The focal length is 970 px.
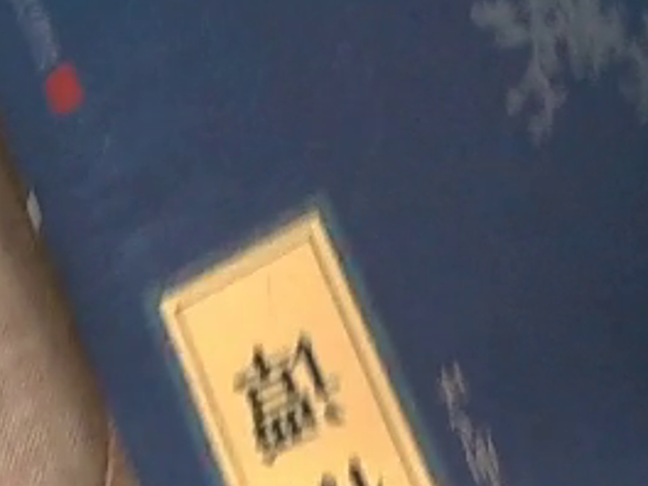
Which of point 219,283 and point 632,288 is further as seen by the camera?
point 219,283

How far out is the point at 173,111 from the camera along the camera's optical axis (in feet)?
0.536

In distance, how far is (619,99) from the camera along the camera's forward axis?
0.136 meters

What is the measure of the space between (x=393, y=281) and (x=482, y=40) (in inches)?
1.49

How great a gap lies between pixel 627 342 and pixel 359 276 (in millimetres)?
41

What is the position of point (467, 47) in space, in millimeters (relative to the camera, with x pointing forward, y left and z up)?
(148, -22, 29)

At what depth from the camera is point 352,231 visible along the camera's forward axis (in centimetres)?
15.0

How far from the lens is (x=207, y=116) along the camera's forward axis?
0.161m

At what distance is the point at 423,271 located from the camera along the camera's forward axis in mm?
145

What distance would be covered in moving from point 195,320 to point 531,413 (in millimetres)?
55

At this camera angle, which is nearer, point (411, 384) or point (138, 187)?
point (411, 384)

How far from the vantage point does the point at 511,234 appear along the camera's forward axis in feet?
0.458

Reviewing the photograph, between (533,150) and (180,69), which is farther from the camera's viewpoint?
(180,69)

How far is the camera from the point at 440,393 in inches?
5.48

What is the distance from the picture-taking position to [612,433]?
12.8 cm

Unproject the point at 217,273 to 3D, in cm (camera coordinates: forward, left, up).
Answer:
(15.6, 1.6, -0.5)

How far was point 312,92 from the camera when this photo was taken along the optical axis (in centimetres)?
15.7

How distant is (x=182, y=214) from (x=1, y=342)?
3.4 centimetres

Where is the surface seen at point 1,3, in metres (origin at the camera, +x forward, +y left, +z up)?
(0.175, 0.053, 0.039)

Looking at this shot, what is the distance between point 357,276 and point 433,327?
1.4 centimetres

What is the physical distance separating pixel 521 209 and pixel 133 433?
7.1cm
